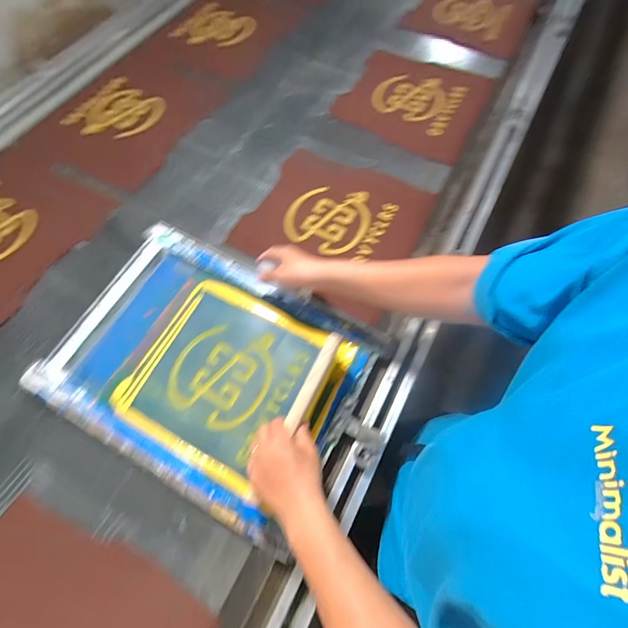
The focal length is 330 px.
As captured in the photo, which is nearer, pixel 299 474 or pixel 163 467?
pixel 299 474

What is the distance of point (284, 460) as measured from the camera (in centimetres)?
40.1

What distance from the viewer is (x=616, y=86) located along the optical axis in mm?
1622

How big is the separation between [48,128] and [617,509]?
4.428 ft

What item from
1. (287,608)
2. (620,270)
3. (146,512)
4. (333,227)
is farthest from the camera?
(333,227)

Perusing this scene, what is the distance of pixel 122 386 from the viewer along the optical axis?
0.62 meters

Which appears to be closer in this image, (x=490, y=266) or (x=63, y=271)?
(x=490, y=266)

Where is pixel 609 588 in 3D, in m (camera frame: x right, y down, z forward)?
(0.153, 0.142, 0.168)

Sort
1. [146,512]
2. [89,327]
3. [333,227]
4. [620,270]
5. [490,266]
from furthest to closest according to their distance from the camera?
[333,227] → [89,327] → [146,512] → [490,266] → [620,270]

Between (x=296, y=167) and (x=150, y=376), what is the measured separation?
591 mm

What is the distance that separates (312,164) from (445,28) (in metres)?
0.94

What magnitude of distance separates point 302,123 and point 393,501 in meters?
1.10

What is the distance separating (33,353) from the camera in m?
0.64

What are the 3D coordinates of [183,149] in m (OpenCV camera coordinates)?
(-0.341, -0.427, 0.846)

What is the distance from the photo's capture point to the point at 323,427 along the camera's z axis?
1.846ft

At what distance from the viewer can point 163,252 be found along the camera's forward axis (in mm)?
708

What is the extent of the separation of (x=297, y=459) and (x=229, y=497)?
20.6 cm

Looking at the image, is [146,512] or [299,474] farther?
[146,512]

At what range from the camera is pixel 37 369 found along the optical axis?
2.000 feet

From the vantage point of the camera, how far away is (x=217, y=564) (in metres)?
0.52

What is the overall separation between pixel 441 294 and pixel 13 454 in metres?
0.79

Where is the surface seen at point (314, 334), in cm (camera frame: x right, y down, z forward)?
(0.0, 4.0, 64.8)

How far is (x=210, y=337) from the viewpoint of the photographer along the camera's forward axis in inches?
25.37
